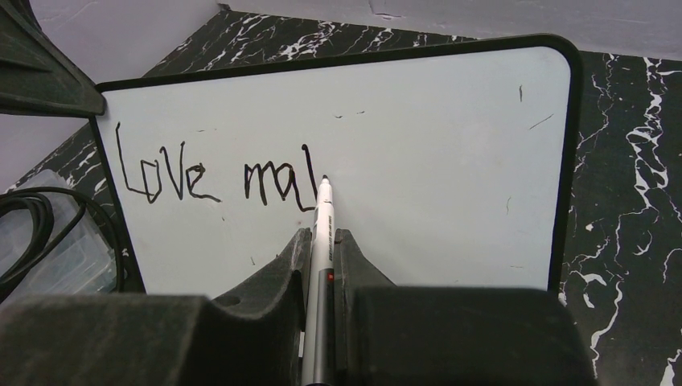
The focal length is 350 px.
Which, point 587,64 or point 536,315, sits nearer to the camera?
point 536,315

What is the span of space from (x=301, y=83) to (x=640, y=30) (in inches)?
17.07

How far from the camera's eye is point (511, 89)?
0.168m

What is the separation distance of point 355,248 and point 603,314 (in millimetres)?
248

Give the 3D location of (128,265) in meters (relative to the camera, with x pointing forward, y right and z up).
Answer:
(0.375, -0.231, -0.075)

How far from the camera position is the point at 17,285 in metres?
0.332

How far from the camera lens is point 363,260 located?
10.4 centimetres

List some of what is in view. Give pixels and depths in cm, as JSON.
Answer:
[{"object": "pen", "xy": [324, 215], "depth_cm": 16.6}]

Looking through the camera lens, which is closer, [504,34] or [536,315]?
[536,315]

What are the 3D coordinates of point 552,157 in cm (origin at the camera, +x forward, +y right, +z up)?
(17.3, 10.6, 2.0)

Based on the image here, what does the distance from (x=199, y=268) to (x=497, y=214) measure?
0.204 metres

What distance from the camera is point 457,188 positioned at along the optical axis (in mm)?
190

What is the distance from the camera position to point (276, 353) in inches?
2.17

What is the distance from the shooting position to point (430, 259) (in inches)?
8.14

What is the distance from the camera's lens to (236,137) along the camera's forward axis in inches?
8.50

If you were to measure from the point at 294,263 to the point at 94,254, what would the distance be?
339 millimetres

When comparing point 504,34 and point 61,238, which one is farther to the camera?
point 504,34

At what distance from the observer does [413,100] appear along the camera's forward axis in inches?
7.15
